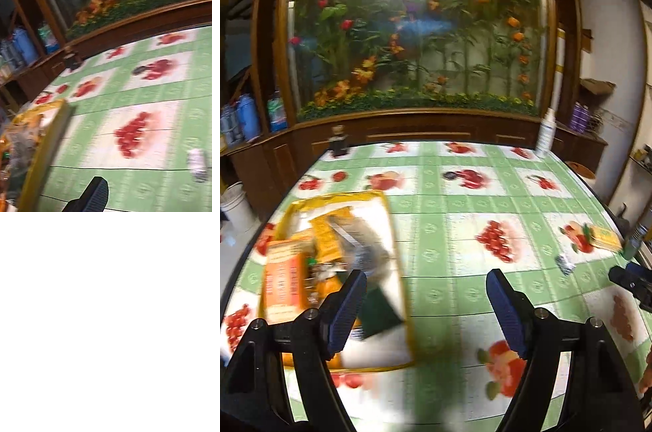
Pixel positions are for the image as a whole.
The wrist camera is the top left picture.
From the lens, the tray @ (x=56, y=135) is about 0.39 m away.
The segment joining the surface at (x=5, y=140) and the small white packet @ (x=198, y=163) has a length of 0.46 m.
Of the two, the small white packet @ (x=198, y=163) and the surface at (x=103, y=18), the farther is the surface at (x=103, y=18).
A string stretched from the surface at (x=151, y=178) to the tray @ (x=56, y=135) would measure 0.22 m.
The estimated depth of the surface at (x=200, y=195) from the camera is 0.18 m.
